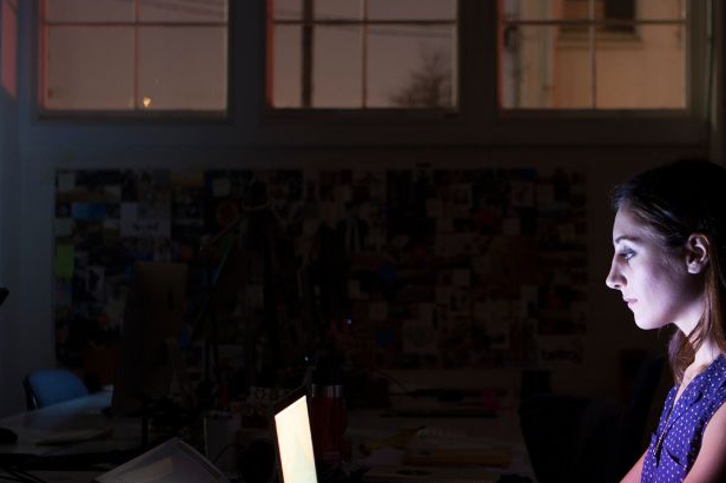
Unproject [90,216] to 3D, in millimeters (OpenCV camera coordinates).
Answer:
(-1291, -118, 4820)

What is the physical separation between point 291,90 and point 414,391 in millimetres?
1619

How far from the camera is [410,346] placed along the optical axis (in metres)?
4.63

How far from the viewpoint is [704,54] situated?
4550mm

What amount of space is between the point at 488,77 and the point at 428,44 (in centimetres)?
35

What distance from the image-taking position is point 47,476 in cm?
234

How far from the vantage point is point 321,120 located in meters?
4.77

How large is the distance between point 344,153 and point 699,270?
3362 mm

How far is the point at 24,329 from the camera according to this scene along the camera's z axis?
487 centimetres

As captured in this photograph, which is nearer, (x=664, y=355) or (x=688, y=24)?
(x=664, y=355)

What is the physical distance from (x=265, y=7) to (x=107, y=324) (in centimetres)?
172

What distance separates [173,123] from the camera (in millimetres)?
4833

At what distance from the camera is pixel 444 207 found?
182 inches

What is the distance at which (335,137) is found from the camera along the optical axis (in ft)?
15.5

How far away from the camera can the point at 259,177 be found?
474 centimetres

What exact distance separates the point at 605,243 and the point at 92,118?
2.56m

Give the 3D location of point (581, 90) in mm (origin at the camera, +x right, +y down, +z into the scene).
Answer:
(1087, -756, 4698)

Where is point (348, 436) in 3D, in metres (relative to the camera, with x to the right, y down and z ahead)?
(-0.04, 0.56, 2.74)

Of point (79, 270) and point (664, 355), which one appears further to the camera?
point (79, 270)

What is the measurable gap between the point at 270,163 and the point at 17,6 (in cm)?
147
